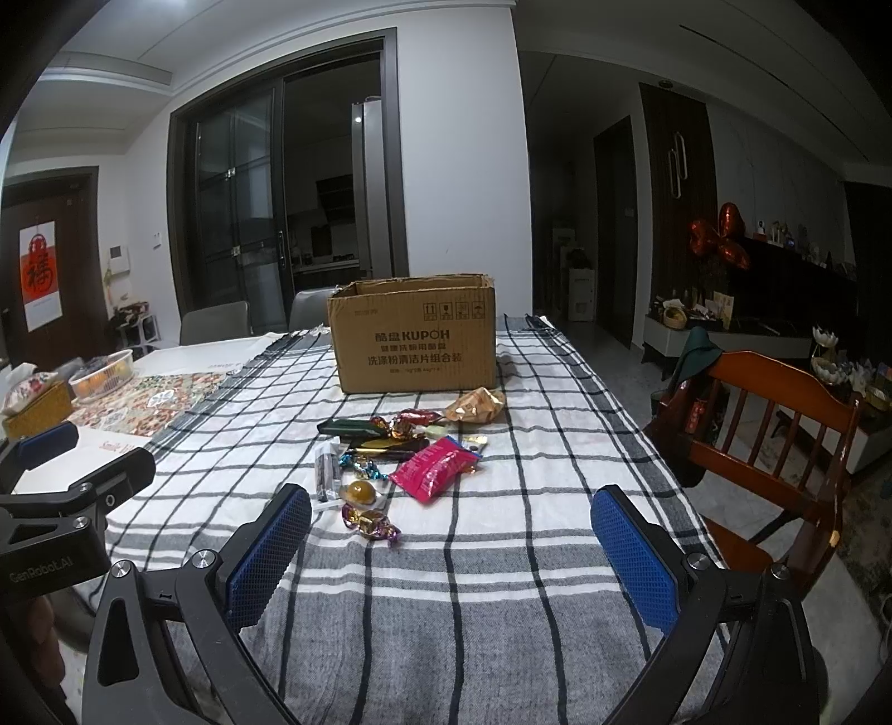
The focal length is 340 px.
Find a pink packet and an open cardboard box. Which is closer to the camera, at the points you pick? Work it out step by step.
Pink packet: at (435, 460), depth ≈ 31.1 cm
Open cardboard box: at (413, 341), depth ≈ 46.6 cm
Comparison: 31.1 < 46.6
Closer to the camera: pink packet
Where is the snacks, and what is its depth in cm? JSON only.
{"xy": [407, 452], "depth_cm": 34.9}
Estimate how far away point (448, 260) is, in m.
1.557
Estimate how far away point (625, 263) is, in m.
2.673
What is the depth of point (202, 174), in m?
1.419
